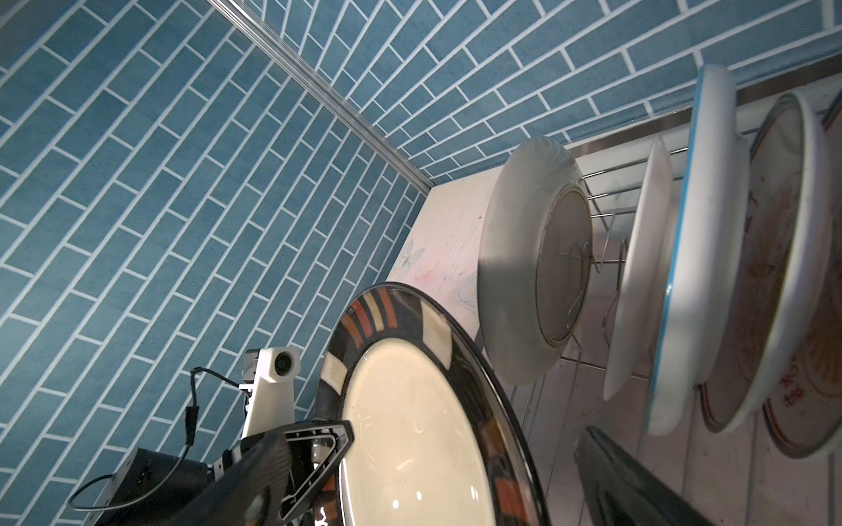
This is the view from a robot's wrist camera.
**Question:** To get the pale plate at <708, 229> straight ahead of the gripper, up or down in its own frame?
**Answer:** up

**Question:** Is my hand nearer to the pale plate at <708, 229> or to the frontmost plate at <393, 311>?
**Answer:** the frontmost plate

